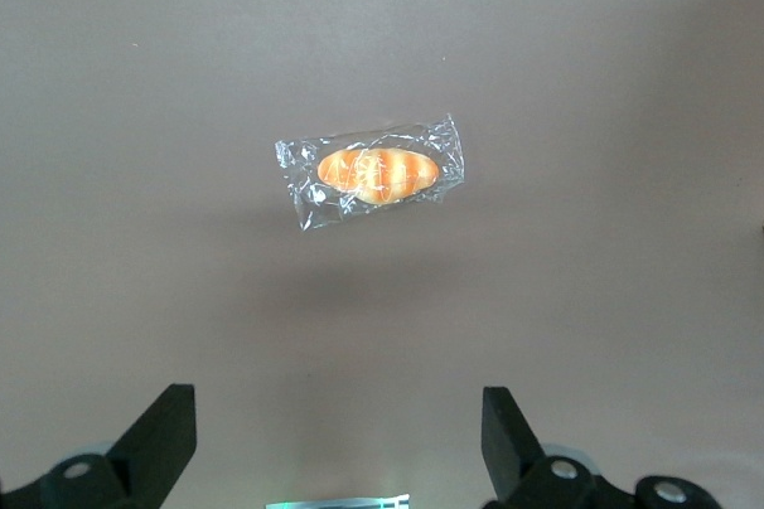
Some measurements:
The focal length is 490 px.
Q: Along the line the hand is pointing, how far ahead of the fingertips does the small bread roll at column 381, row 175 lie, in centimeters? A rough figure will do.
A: Approximately 38cm.
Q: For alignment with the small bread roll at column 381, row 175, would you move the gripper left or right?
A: Right.
